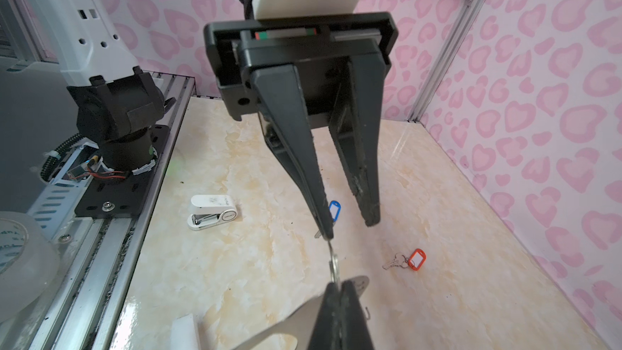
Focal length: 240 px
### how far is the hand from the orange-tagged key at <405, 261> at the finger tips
36.0 cm away.

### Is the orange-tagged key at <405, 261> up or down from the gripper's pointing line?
You'd move down.

